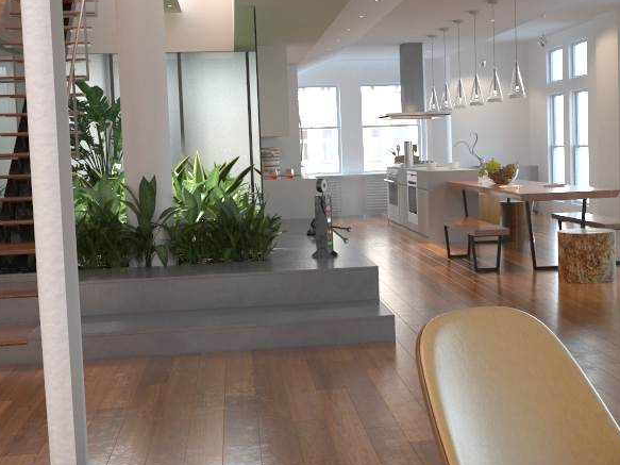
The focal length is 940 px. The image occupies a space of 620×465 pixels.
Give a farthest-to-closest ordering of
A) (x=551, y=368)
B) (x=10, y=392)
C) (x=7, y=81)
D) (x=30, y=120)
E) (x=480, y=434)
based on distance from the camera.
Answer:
(x=7, y=81) > (x=10, y=392) > (x=30, y=120) > (x=551, y=368) > (x=480, y=434)

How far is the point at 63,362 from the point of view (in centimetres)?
264

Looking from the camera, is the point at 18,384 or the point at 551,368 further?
the point at 18,384

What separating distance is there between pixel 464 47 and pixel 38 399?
10.3m

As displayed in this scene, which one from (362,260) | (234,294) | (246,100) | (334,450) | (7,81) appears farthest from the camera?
(246,100)

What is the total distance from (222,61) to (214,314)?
5.58m

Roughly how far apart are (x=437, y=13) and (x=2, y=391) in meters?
6.62

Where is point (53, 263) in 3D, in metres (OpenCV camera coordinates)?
(-0.69, 0.08, 2.61)

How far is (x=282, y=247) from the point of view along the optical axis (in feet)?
24.7

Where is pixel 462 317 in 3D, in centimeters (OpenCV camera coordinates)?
(38, 21, 236)

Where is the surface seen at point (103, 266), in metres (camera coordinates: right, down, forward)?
(-1.49, 0.24, 6.96)

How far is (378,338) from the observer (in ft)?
18.3

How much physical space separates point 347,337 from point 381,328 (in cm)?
21

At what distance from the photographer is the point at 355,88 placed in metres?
15.4

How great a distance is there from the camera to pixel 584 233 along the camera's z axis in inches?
290

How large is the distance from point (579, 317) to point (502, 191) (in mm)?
2669

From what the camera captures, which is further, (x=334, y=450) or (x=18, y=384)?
(x=18, y=384)

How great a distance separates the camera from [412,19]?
1038cm

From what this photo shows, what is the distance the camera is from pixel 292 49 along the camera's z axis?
10.7 meters

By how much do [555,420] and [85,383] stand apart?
3.14 metres

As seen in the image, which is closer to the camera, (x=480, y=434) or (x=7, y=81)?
(x=480, y=434)

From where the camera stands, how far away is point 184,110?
10880 millimetres

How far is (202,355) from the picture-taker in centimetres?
542
